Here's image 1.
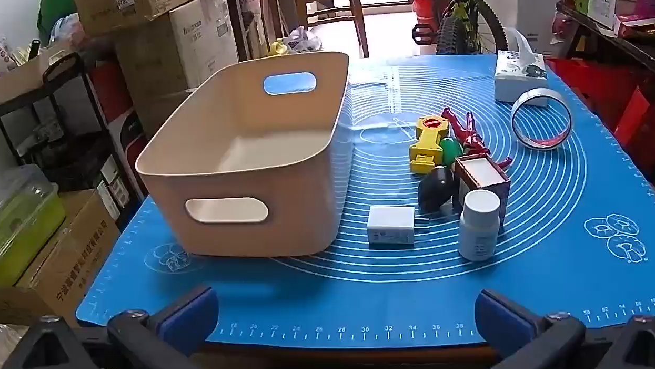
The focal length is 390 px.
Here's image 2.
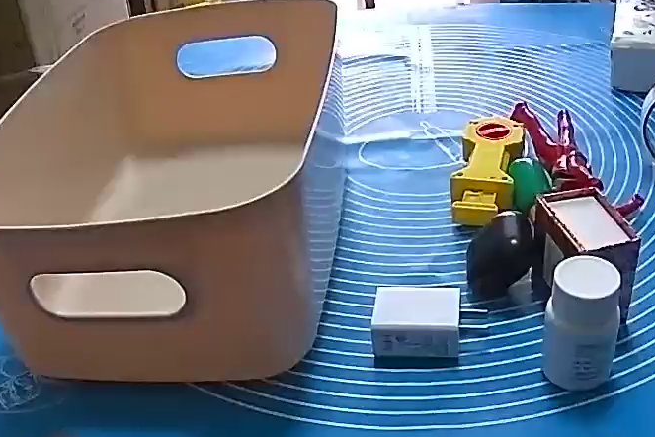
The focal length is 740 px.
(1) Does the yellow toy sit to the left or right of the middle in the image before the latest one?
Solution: right
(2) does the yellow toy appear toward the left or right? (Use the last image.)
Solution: right
